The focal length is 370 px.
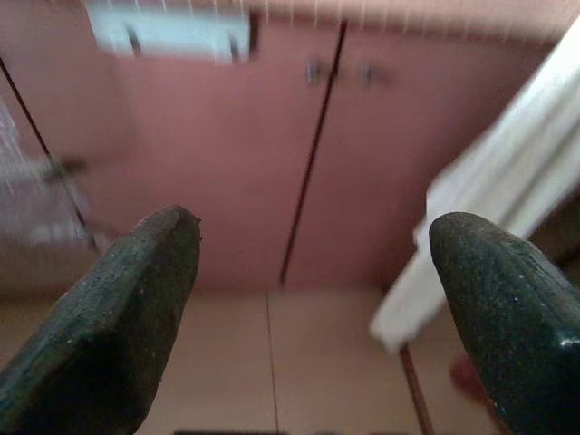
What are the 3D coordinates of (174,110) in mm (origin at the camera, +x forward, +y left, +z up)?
(402, 129, 115)

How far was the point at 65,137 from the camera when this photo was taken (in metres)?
0.41

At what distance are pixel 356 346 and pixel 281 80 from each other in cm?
67.3

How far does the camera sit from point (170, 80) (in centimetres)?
36.9

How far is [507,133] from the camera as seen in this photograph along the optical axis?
37.5 centimetres

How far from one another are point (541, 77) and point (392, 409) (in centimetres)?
71.1

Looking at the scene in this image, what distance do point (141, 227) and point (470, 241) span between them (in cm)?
7.5

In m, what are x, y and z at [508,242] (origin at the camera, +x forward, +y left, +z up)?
(0.074, -0.045, -0.006)

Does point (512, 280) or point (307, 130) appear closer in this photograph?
point (512, 280)

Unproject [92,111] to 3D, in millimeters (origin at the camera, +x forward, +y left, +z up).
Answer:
(392, 216, 111)

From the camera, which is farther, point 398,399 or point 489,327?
point 398,399

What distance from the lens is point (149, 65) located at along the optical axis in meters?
0.35

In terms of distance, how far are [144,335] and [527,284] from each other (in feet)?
0.23

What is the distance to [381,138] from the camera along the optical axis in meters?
0.47

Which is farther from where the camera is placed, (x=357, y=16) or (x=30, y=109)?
(x=30, y=109)

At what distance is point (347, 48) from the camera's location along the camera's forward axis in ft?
1.19

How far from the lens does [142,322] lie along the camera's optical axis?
0.06 meters

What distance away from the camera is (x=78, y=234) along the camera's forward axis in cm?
56.8

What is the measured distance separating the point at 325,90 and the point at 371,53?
0.06 m

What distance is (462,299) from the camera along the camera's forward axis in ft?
0.27

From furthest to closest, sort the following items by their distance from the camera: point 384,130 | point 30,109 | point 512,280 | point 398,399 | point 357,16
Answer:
point 398,399 > point 384,130 > point 30,109 > point 357,16 > point 512,280

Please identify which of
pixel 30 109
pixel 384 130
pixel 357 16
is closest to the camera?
pixel 357 16

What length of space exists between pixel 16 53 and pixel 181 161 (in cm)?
19.5
